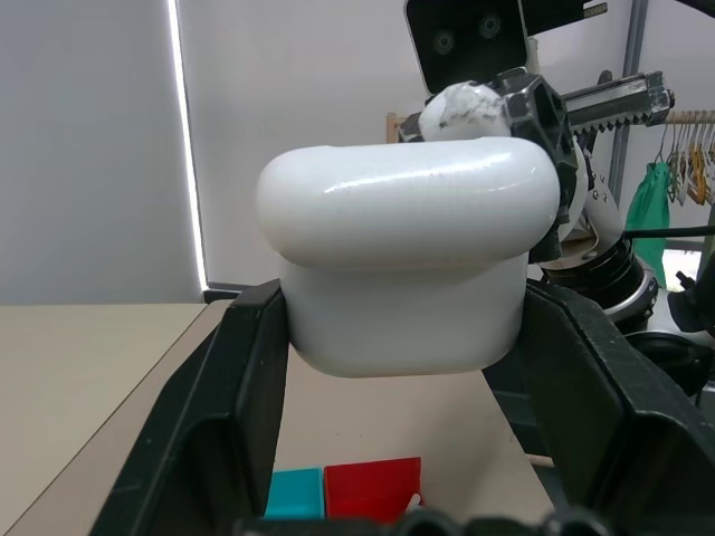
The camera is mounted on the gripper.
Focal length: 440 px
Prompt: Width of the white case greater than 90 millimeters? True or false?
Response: false

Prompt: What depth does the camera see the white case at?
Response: around 72 millimeters

